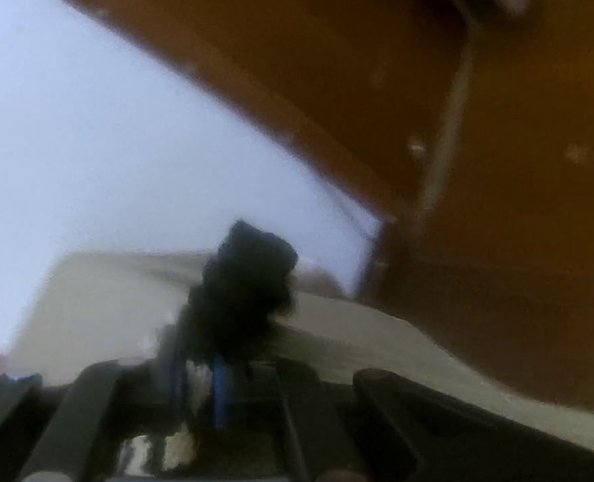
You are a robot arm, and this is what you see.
**Next: pixel (37, 74) or pixel (533, 234), which is closer to the camera?**
Pixel (37, 74)

**Between pixel (584, 230) and pixel (37, 74), how far is it? A rough figure will do.**
0.72 m

**What's the depth of pixel (290, 118) in this frame? A rough figure will do.**
0.68 m

**Which of the two, pixel (20, 190) or pixel (584, 230), is further from the camera?**
Pixel (584, 230)

**If I'm looking through this camera, how far away is pixel (192, 228)? A rough figure will do.**
0.60 m

**Let me know the depth of pixel (293, 127). A rough figure will do.**
0.68 m

